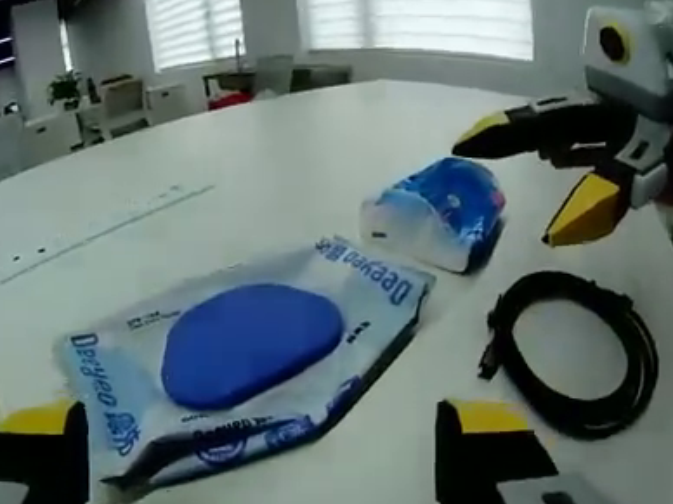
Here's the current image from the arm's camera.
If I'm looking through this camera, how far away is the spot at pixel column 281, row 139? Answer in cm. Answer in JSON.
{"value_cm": 64.3}
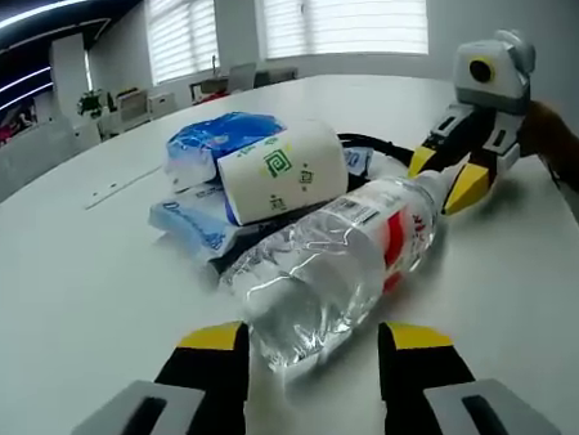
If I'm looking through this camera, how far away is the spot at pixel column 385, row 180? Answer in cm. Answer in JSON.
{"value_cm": 16.1}
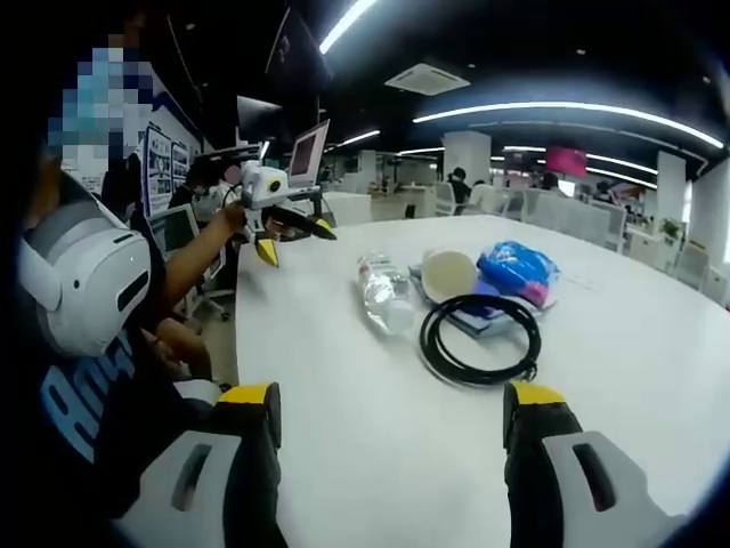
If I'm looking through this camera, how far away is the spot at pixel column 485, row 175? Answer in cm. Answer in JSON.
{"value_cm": 490.3}
